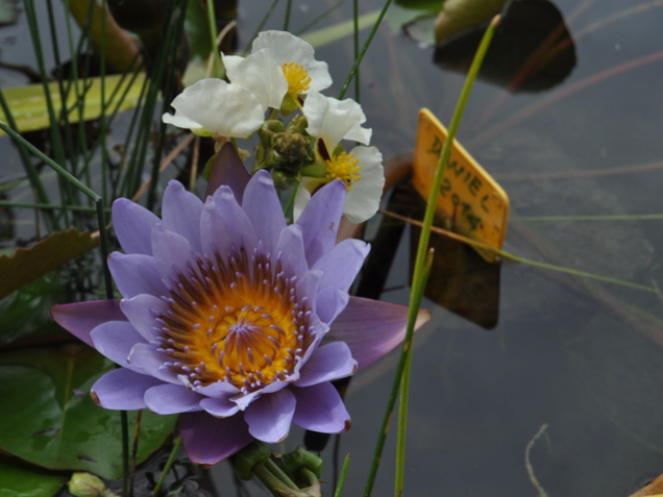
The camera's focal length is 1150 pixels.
Can the hand, opened 26cm, get around the purple water lily flower seen at (x=234, y=315)? Answer: Yes
I need the width of the yellow flower center seen at (x=235, y=323). Measure in centimetres. Answer: 4.8
Please report the distance between the lens and the green lily pad seen at (x=29, y=408). Measure in centimetres. Answer: 44.1
